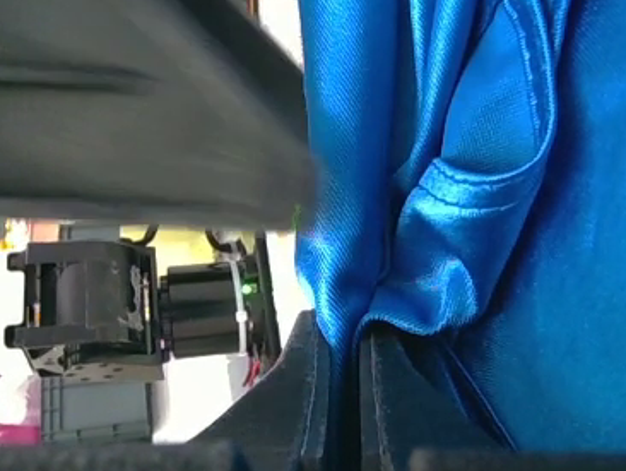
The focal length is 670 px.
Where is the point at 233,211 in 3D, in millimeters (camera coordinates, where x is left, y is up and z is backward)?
(13, 4, -112)

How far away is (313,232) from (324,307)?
14 millimetres

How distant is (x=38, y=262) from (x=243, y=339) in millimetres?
134

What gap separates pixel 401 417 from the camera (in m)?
0.087

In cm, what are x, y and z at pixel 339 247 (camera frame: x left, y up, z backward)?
(-0.5, -0.2, -12.1)

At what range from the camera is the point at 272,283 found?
441 mm

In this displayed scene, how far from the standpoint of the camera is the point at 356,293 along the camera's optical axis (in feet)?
0.405

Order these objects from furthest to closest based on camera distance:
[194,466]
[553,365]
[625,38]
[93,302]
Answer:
[93,302] → [553,365] → [625,38] → [194,466]

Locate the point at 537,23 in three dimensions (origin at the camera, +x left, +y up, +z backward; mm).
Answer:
(-36, 34, -104)

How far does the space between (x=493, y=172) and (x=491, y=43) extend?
22 millimetres

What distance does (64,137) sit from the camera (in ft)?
0.382

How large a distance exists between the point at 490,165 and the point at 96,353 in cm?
35.6

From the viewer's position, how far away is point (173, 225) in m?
0.113

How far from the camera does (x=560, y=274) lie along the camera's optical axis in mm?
113

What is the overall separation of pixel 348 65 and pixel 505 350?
62 mm

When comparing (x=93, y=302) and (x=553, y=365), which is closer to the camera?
(x=553, y=365)

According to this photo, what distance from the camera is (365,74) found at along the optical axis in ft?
0.393

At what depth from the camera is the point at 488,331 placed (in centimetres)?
13.5

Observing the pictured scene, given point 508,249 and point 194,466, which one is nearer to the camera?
point 194,466

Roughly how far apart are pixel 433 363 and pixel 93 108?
76 mm

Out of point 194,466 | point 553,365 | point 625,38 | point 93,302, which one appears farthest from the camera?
point 93,302

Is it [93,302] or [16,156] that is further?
[93,302]

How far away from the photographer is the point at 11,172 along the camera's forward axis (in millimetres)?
119
